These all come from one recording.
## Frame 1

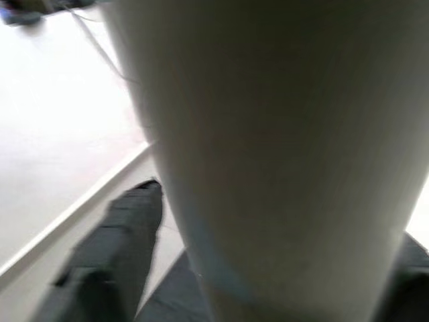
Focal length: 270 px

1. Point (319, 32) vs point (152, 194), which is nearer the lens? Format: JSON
{"estimate": "point (319, 32)"}
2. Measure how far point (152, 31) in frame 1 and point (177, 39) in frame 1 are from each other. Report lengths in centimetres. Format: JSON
{"estimate_cm": 0.5}
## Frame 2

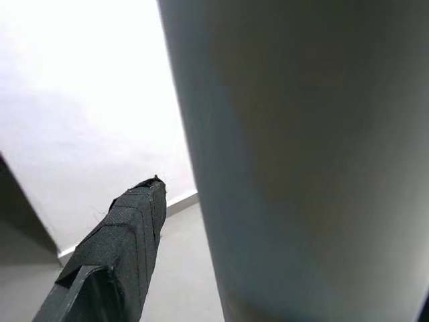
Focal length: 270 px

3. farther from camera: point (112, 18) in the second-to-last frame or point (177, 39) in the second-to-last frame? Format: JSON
{"estimate": "point (112, 18) in the second-to-last frame"}
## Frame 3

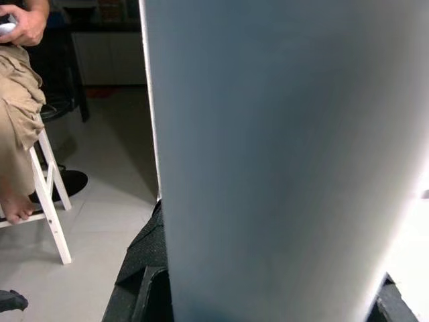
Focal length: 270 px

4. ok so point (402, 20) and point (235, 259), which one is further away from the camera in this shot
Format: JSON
{"estimate": "point (235, 259)"}
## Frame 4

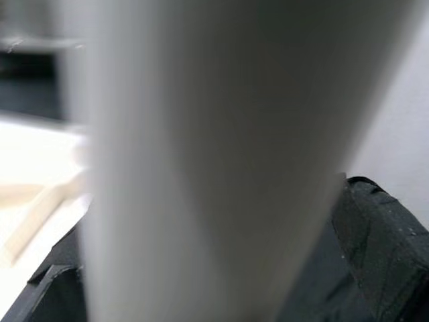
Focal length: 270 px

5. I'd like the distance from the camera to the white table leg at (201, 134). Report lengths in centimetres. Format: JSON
{"estimate_cm": 8.2}
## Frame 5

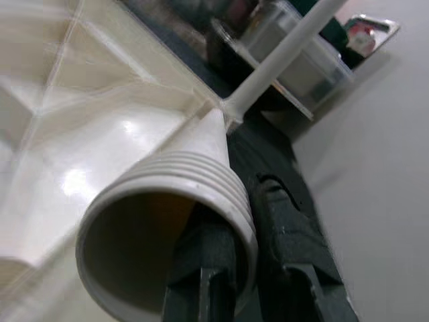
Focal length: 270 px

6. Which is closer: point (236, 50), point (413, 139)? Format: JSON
{"estimate": "point (413, 139)"}
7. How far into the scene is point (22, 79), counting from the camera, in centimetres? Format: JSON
{"estimate_cm": 19.8}
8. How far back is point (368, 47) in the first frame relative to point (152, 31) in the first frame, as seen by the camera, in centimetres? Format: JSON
{"estimate_cm": 3.1}
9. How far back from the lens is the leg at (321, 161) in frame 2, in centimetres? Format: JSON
{"estimate_cm": 5.7}
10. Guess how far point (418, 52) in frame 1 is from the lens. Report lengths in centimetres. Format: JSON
{"estimate_cm": 8.8}
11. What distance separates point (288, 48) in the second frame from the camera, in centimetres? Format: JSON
{"estimate_cm": 4.9}
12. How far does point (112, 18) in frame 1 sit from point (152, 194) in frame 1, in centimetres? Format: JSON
{"estimate_cm": 5.5}
